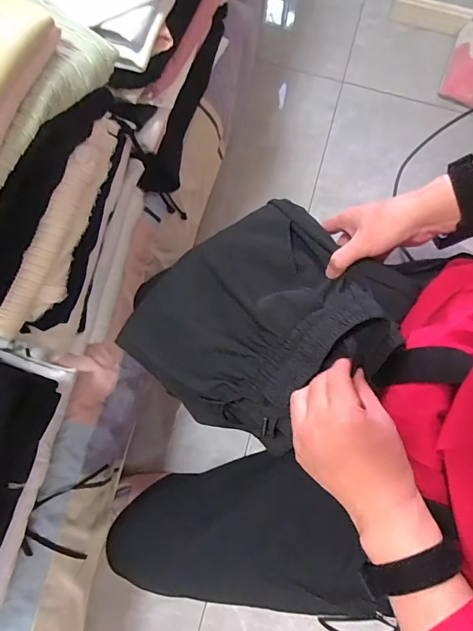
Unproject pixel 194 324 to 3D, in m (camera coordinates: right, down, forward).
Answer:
(-0.046, 0.010, 0.443)

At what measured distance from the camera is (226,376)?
16.70 inches

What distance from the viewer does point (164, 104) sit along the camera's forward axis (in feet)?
1.755

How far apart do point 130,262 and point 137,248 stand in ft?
0.090

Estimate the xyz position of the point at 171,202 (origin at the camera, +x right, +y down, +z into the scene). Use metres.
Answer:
(-0.103, -0.180, 0.649)

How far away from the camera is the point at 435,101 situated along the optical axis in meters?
1.150

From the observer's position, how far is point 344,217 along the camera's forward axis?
453 mm

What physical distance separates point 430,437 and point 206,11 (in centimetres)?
61.8

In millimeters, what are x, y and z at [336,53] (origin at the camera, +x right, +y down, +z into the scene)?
(299, -786, 1223)

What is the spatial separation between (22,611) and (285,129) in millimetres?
1151

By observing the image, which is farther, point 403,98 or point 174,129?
point 403,98

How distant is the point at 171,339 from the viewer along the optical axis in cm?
44.9

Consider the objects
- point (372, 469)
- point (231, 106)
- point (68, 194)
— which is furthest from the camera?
point (231, 106)

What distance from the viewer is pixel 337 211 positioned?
1.097 metres

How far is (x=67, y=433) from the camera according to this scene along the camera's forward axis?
1.794ft

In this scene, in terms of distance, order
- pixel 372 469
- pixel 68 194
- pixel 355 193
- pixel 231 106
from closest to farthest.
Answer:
pixel 372 469 < pixel 68 194 < pixel 231 106 < pixel 355 193

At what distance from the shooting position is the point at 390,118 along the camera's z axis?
3.753 ft

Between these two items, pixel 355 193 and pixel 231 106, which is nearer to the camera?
pixel 231 106

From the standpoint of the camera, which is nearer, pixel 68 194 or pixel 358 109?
pixel 68 194

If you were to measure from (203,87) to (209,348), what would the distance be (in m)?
0.475

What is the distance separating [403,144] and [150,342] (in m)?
0.997

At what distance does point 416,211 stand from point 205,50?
0.455m

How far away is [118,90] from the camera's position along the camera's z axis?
1.614 feet
